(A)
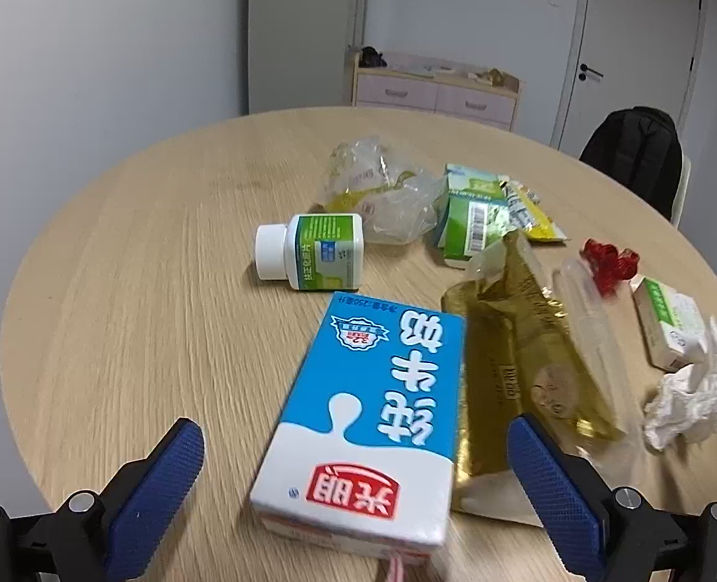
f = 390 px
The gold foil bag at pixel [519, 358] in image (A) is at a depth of 15.5 cm.
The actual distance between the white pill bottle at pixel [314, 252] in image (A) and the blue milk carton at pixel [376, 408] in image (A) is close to 11.6 cm.
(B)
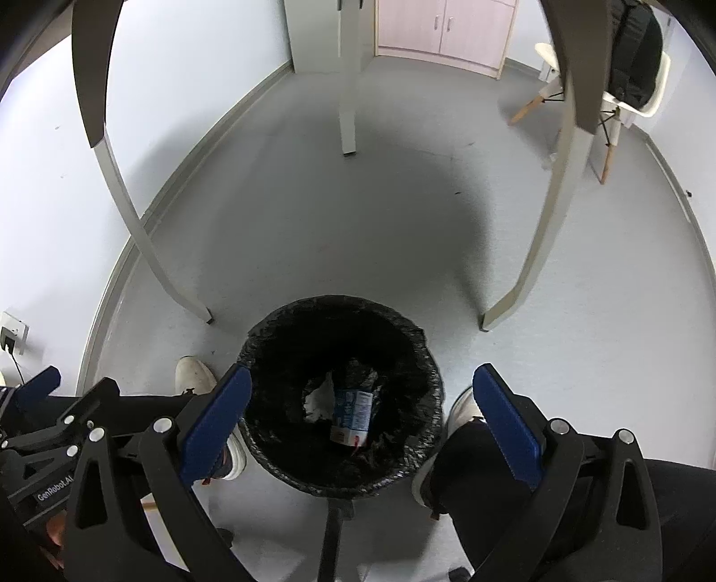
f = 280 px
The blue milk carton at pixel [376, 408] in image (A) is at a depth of 13.5 cm.
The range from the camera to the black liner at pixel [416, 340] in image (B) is 32.6 cm.
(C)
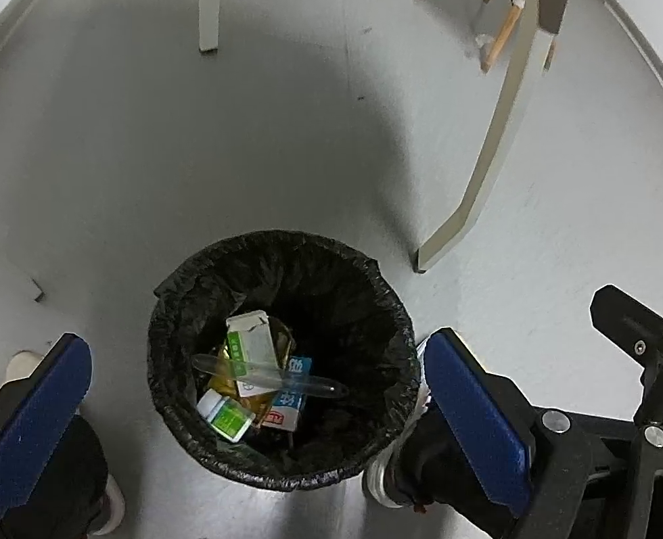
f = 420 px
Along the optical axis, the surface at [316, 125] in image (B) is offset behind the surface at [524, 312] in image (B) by 30.2 cm.
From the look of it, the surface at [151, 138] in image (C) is 70.8 cm from the camera.
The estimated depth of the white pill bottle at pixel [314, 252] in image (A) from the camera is 22.5 cm.
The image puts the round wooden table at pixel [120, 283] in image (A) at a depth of 24.5 cm.
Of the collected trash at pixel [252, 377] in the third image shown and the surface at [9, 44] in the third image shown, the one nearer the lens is the collected trash at pixel [252, 377] in the third image shown.
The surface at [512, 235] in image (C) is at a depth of 83.5 cm.
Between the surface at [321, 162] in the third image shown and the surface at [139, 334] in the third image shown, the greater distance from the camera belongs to the surface at [321, 162] in the third image shown.
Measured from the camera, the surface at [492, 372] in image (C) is 70.7 cm away.
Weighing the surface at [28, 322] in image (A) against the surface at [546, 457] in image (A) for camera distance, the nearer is the surface at [546, 457] in image (A).
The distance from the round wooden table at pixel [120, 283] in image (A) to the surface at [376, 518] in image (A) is 24.3 cm.
